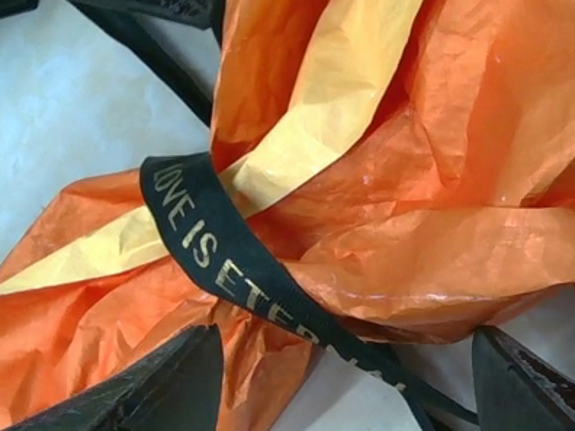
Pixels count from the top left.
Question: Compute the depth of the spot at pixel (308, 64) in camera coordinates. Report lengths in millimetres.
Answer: Roughly 178 mm.

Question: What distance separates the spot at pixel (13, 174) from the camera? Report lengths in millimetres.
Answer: Looks like 336 mm.

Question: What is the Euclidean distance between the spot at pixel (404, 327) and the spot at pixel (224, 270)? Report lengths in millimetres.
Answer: Roughly 51 mm in a straight line.

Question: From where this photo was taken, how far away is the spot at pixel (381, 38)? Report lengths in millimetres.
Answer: Estimated at 161 mm.

